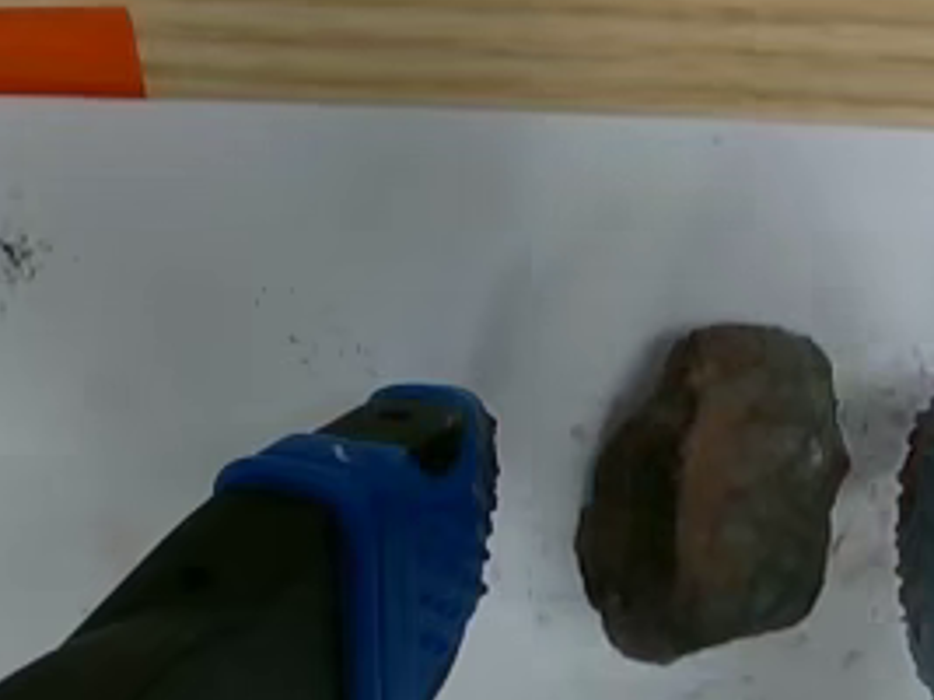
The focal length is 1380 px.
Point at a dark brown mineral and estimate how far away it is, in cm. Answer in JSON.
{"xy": [722, 470], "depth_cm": 11.2}
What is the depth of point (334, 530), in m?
0.10
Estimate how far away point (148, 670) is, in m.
0.09
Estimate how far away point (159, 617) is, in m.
0.09
